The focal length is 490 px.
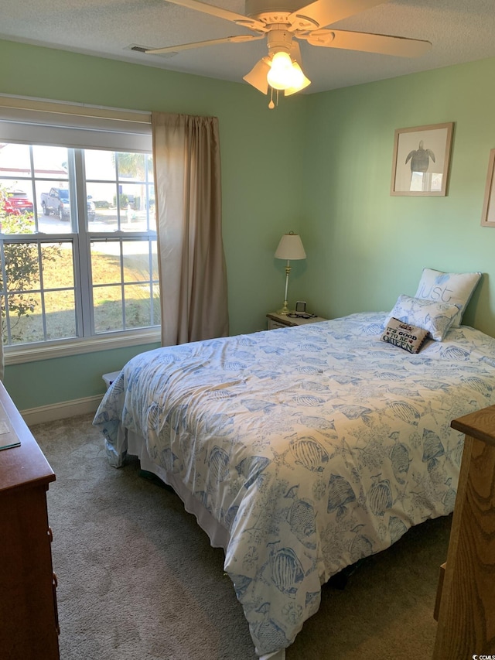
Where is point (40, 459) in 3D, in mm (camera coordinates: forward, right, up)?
(1357, -574, -360)

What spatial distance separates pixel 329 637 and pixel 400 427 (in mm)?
839

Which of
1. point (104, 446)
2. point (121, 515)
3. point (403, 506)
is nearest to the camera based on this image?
point (403, 506)

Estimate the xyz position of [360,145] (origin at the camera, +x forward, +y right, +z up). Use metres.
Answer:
(3.87, 0.90, 1.46)

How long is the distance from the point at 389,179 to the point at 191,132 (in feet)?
5.00

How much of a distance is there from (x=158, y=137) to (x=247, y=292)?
1.47 metres

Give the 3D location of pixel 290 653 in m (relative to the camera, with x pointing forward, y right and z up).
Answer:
(1.75, 0.15, -1.16)

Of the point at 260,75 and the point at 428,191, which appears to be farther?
the point at 428,191

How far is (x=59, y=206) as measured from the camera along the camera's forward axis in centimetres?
338

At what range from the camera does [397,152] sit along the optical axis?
11.8 ft

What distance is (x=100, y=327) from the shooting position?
147 inches

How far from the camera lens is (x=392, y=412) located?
2.10m

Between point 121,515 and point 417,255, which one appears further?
point 417,255

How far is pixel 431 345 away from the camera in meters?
2.97

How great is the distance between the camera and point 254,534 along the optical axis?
5.48 feet

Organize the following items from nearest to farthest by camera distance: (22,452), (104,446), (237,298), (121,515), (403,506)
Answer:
(22,452)
(403,506)
(121,515)
(104,446)
(237,298)

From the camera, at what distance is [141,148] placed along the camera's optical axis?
3545 mm

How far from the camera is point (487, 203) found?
122 inches

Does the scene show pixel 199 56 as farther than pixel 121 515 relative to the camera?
Yes

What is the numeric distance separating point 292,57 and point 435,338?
179 centimetres

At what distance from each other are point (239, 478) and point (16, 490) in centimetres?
84

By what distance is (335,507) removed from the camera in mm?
1812

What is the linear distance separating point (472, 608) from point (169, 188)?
3282mm
